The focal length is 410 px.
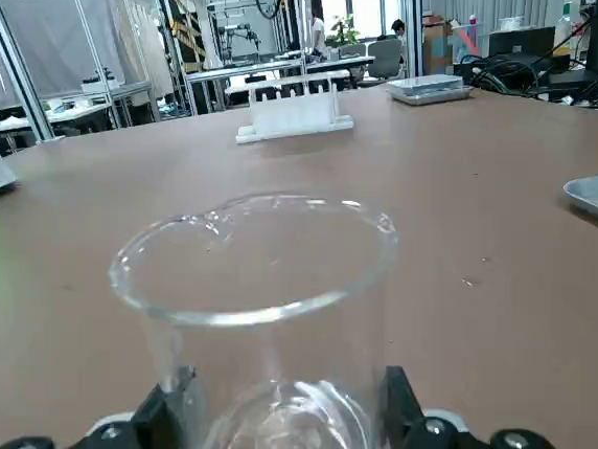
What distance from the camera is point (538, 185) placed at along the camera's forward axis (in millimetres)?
374

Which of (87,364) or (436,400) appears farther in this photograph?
(87,364)

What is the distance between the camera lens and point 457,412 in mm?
165

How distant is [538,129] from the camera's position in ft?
1.84

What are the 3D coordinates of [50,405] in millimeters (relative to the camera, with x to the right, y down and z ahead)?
(-126, 92, 206)

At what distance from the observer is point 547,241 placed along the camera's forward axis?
28.0 centimetres

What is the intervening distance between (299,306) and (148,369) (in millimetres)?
153

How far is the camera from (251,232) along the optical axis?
0.16 metres

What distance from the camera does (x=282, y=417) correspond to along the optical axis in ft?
0.43

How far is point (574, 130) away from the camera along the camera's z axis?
528mm

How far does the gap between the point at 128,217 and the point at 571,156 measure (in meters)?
0.50

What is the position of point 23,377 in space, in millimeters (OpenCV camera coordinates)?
(-156, 87, 231)

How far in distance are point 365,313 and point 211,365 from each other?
0.162 ft

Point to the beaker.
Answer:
(255,324)

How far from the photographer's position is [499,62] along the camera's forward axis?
946mm

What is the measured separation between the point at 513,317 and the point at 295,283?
0.428 feet

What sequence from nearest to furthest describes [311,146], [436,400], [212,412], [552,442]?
[212,412]
[552,442]
[436,400]
[311,146]
